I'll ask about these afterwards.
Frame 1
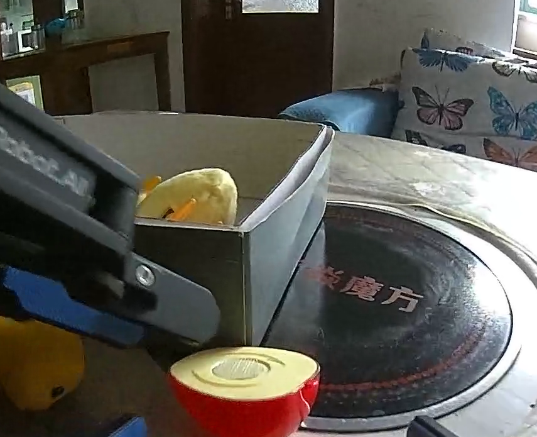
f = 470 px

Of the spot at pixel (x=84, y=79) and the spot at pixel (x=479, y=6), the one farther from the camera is the spot at pixel (x=84, y=79).
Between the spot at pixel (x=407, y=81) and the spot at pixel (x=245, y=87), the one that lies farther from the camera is the spot at pixel (x=245, y=87).
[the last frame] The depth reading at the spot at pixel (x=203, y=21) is 244 cm.
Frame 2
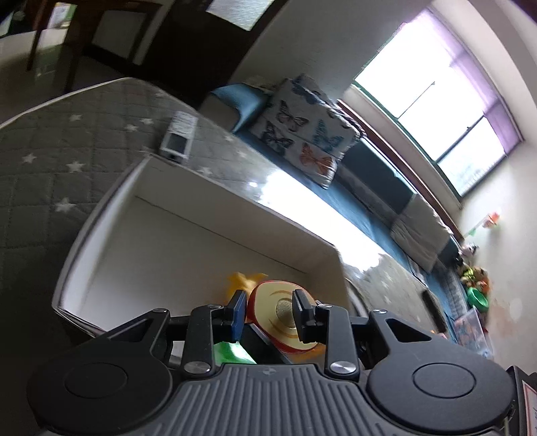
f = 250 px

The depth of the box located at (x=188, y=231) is 29 cm.
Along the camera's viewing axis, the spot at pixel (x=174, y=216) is 29 cm out.
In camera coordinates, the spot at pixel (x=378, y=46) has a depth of 132 cm.
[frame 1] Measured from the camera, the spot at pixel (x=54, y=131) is 8 cm away.
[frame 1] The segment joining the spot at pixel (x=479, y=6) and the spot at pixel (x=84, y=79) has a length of 229 cm.
